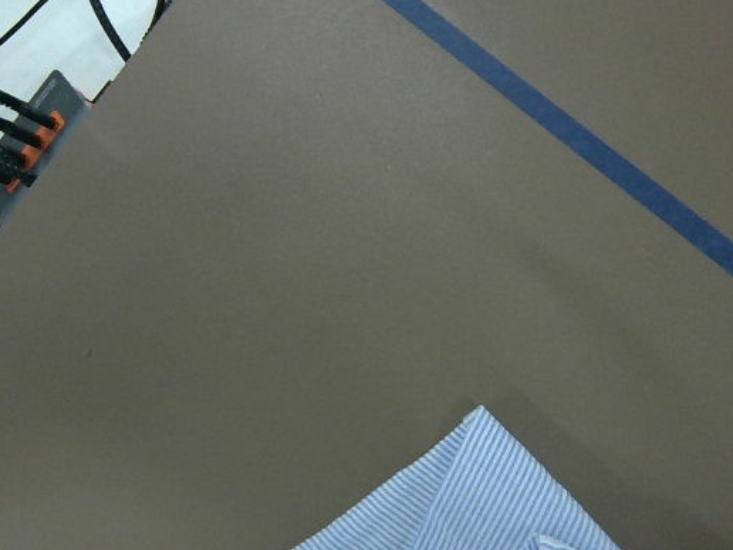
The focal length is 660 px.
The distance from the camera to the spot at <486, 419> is 254 mm.
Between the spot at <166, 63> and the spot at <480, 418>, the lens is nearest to the spot at <480, 418>.
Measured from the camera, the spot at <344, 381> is 281 mm away.
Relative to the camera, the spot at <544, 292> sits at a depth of 262 mm.
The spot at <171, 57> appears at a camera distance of 315 mm.
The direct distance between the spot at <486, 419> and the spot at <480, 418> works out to 2 mm.
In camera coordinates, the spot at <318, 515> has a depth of 279 mm.
